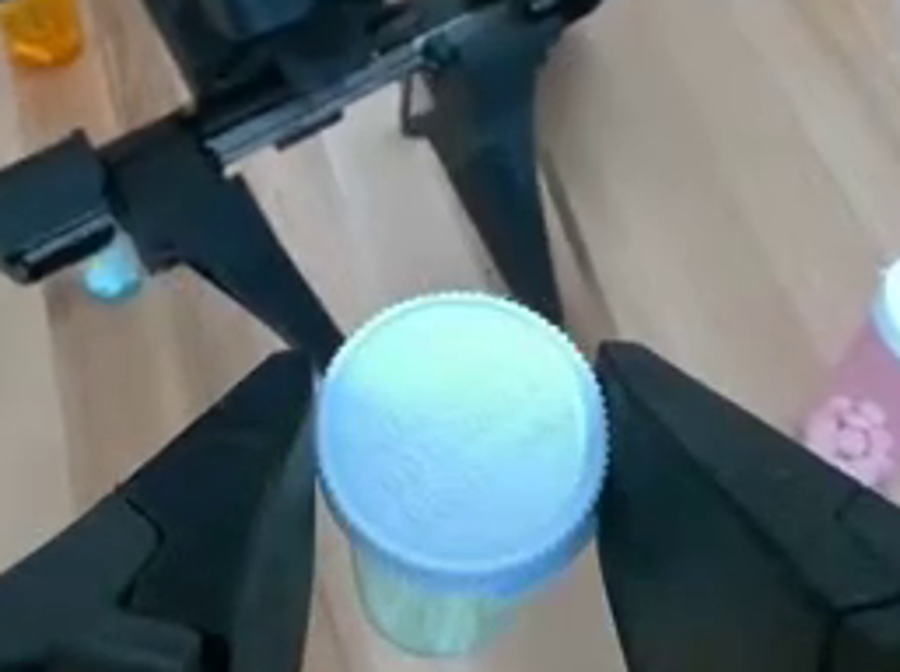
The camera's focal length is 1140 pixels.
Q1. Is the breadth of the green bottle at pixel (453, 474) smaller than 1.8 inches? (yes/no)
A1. Yes

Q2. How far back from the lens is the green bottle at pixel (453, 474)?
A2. 93 millimetres

